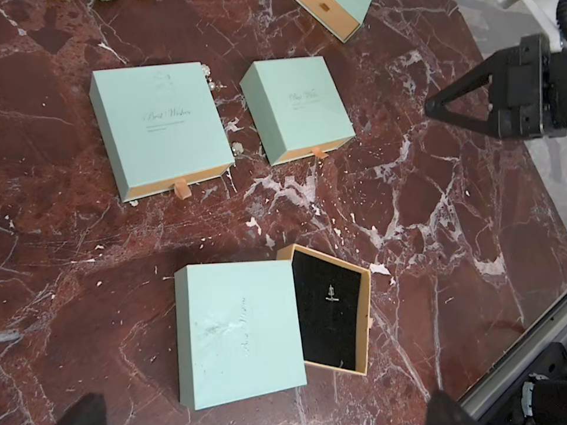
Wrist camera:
**Question:** Distance from the jaw tips to the mint-green jewelry box located at x=235, y=300 along the approach axis, in m? No need to be exact.
**Answer:** 0.17

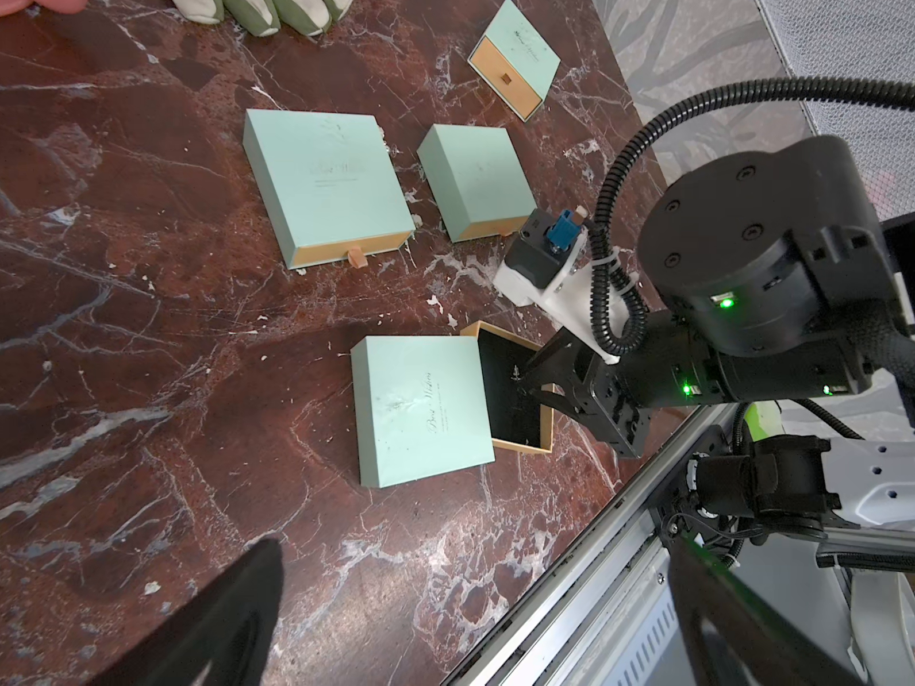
**Question:** Distance from the jaw tips to the marble located at x=142, y=414 along the approach axis, in m? No need to be exact.
**Answer:** 0.11

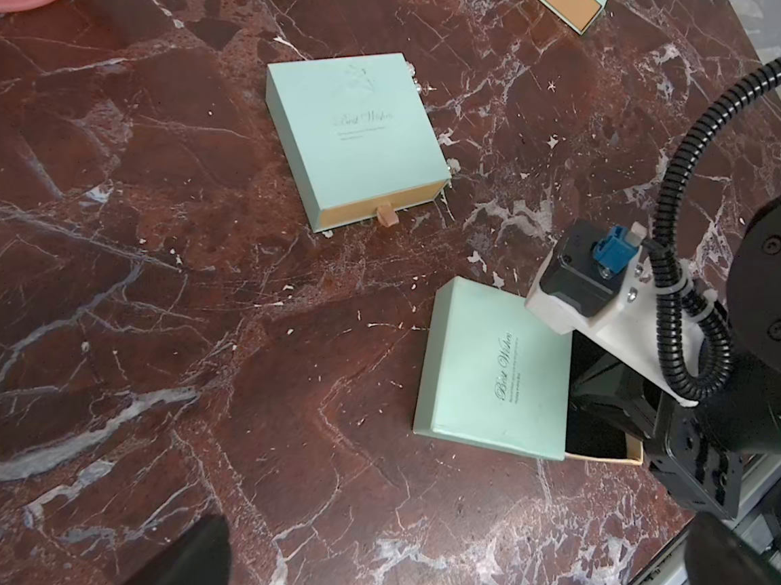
**Question:** Distance from the jaw tips to the box located at x=358, y=139 along the approach axis, in m? No need to be exact.
**Answer:** 0.23

